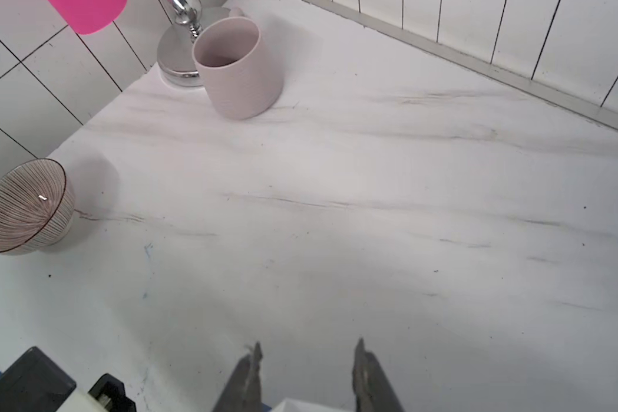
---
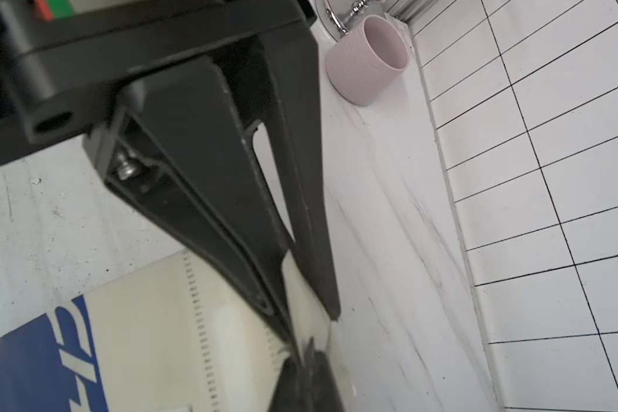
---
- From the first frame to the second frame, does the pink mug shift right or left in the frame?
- Right.
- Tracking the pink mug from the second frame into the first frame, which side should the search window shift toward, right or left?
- Left.
